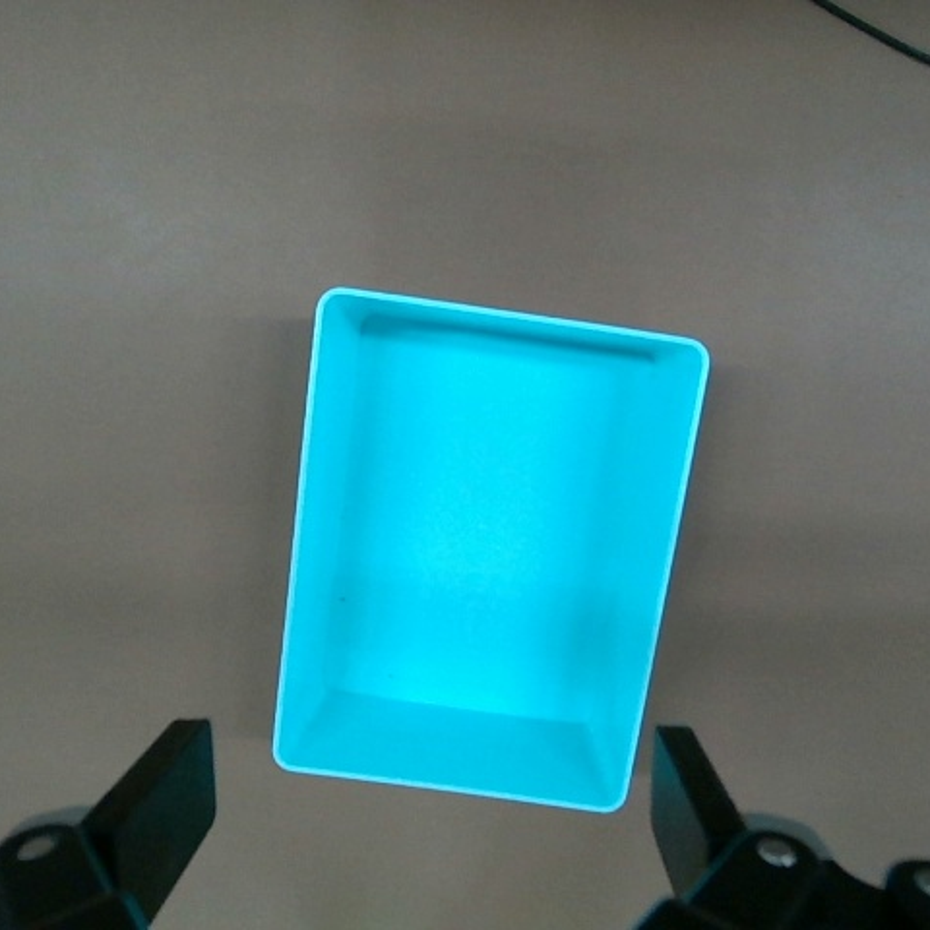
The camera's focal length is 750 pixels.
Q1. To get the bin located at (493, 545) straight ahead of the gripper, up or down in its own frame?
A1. Move down.

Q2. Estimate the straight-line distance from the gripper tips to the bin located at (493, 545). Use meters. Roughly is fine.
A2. Close to 0.40 metres.

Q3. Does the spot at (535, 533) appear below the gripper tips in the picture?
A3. No.

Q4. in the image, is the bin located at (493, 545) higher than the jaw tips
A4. Yes.

